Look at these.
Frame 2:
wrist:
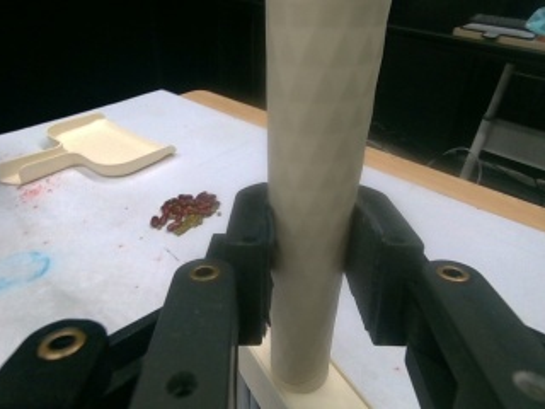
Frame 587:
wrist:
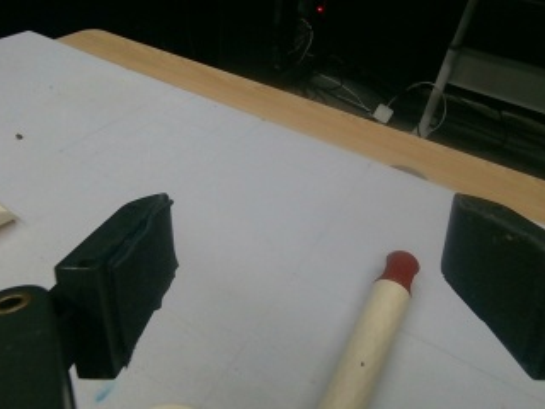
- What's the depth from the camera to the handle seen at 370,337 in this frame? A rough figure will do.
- approximately 19 centimetres
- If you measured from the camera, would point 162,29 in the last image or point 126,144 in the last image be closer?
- point 126,144 in the last image
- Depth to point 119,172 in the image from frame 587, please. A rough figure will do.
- approximately 31 centimetres
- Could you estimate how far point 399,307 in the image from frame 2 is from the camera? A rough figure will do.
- approximately 8 centimetres
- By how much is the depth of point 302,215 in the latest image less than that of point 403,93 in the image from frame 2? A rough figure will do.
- 156 centimetres
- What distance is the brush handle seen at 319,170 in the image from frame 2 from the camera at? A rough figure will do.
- approximately 8 centimetres
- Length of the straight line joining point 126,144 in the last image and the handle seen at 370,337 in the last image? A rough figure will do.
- approximately 27 centimetres
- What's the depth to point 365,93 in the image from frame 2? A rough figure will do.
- approximately 7 centimetres
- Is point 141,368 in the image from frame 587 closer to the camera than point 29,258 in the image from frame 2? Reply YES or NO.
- YES
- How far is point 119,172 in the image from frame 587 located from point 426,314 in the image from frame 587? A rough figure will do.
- approximately 26 centimetres
